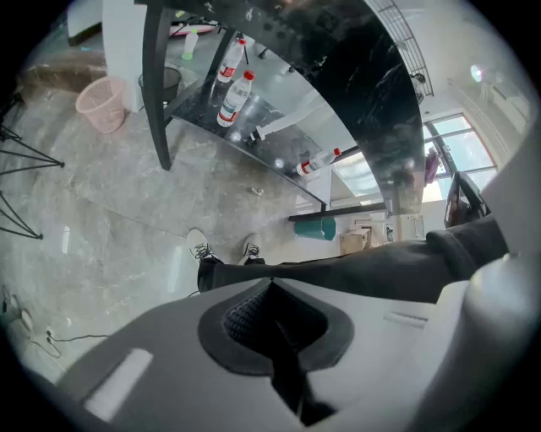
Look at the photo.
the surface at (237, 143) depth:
44.6 cm
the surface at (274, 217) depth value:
95.1 cm
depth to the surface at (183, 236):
59.2 cm
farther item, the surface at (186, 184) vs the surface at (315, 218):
the surface at (315, 218)
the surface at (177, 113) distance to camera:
31.3 cm
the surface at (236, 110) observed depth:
33.9 cm
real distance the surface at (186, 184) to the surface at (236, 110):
47.8 cm
